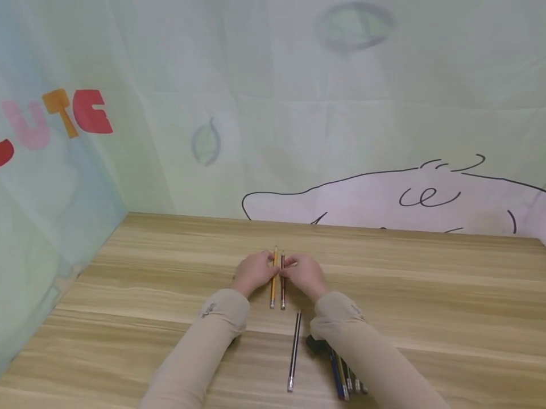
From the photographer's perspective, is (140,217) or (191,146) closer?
(191,146)

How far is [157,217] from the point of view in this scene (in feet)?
2.267

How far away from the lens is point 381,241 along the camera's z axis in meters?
0.661

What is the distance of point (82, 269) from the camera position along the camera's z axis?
0.557 m

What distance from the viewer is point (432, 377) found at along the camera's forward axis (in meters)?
0.439

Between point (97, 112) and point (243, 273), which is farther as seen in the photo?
point (97, 112)

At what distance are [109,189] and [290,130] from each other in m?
0.444

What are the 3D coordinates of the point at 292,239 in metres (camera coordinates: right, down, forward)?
(0.044, 0.091, 0.661)

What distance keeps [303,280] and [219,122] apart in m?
0.367

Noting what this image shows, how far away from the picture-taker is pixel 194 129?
55.6cm

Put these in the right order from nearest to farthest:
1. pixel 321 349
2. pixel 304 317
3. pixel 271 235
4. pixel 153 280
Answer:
pixel 321 349 < pixel 304 317 < pixel 153 280 < pixel 271 235

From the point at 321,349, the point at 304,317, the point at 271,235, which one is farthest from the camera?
the point at 271,235

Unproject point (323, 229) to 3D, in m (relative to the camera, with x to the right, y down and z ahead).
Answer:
(0.122, 0.068, 0.694)

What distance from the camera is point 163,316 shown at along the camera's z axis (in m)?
0.502

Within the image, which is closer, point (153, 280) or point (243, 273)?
point (243, 273)

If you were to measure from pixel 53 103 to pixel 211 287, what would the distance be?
474mm

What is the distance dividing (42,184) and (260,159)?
1.308ft

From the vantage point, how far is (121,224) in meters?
0.671

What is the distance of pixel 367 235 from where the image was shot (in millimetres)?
677

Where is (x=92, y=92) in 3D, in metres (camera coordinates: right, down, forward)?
(-0.347, -0.240, 0.508)

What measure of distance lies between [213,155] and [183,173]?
0.307ft

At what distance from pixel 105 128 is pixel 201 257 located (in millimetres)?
367

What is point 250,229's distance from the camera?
2.235 ft
